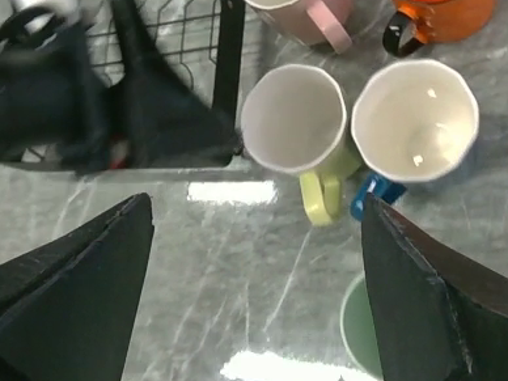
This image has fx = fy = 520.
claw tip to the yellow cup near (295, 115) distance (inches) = 9.6
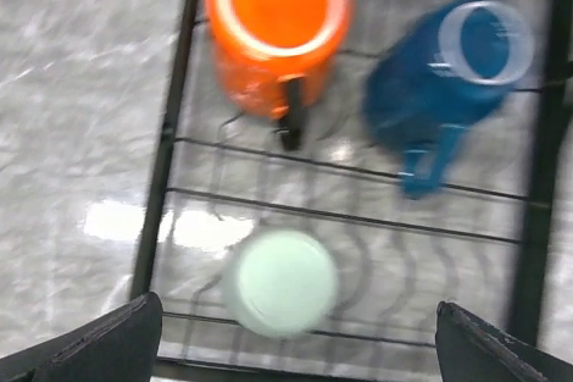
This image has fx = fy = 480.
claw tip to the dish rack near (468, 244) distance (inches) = 11.4
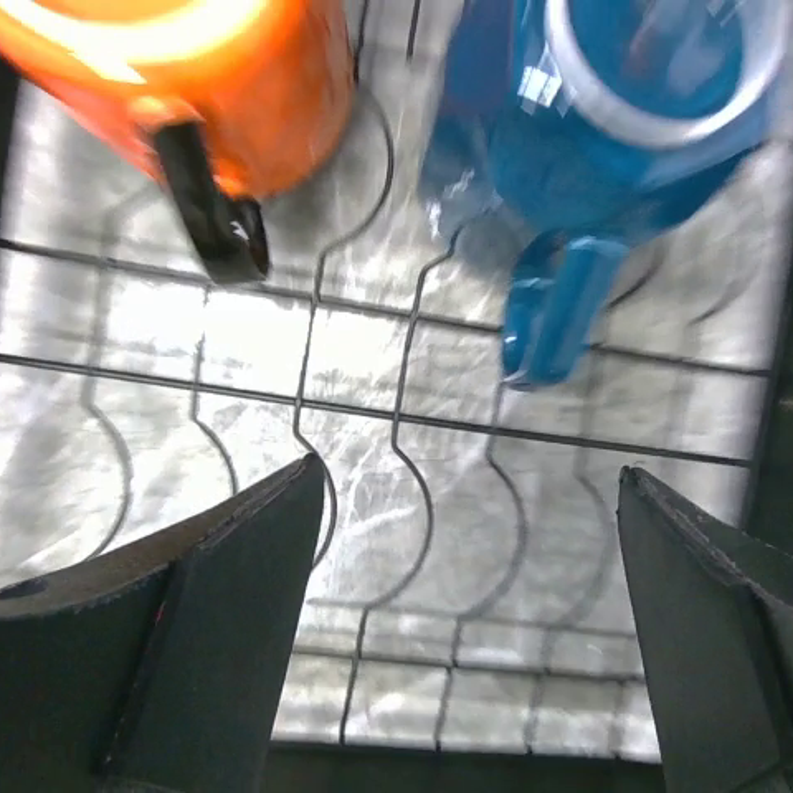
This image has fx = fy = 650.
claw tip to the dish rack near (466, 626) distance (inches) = 5.5
